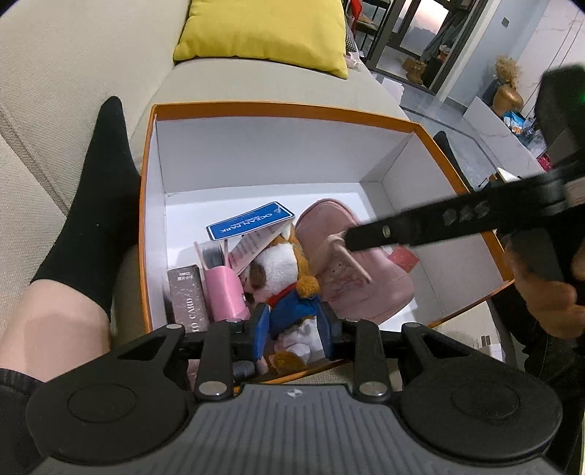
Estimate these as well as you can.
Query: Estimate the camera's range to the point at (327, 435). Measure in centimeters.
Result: Around 4.6 cm.
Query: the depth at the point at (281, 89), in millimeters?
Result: Around 470 mm.
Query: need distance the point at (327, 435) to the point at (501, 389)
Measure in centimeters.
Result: Around 4.7 cm.
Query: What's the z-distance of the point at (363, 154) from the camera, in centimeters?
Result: Around 29.4 cm.
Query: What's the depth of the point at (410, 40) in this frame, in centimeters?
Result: Around 245.0 cm.
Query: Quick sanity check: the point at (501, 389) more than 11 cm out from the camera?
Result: No.
